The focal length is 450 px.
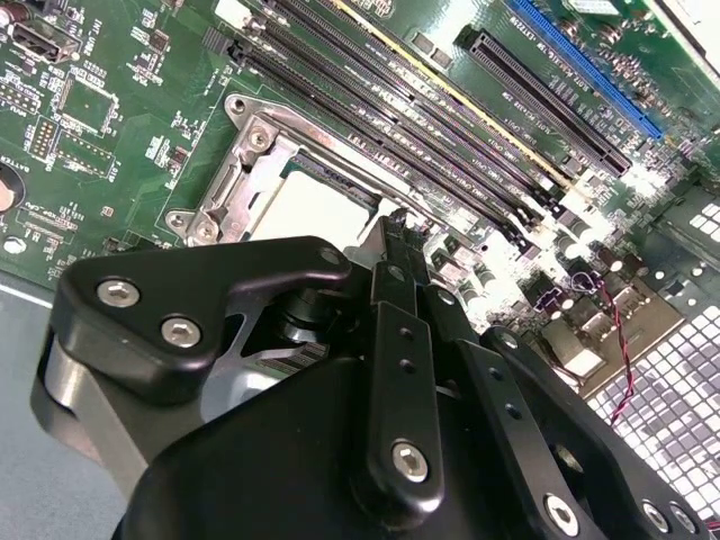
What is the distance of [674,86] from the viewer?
126 mm

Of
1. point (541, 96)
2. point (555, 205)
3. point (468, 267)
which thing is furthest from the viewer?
point (468, 267)

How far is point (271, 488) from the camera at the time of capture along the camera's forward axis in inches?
2.38

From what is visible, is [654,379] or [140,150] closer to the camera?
[140,150]

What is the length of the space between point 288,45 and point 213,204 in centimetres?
6.8

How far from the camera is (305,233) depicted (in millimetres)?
190

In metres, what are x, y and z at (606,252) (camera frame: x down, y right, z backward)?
(-0.007, 0.122, -0.217)

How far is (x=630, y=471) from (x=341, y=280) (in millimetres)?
73

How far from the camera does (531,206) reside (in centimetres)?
19.5

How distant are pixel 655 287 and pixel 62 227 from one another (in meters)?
0.270

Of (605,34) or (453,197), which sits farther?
(453,197)

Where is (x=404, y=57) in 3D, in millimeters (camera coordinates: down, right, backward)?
(-76, 17, -162)

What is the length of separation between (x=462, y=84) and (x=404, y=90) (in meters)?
0.023

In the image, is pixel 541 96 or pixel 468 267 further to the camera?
pixel 468 267

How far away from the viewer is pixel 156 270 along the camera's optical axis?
83 mm

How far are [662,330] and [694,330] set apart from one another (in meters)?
0.013

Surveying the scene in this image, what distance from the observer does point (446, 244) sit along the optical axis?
21.0 centimetres

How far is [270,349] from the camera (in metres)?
0.111

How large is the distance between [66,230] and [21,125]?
0.044 metres

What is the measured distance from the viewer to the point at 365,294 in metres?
0.117

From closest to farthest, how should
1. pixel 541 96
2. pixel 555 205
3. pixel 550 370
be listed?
pixel 550 370 → pixel 541 96 → pixel 555 205

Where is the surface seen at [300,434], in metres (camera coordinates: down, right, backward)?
(0.027, -0.009, -0.070)

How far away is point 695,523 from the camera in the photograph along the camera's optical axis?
0.082 metres
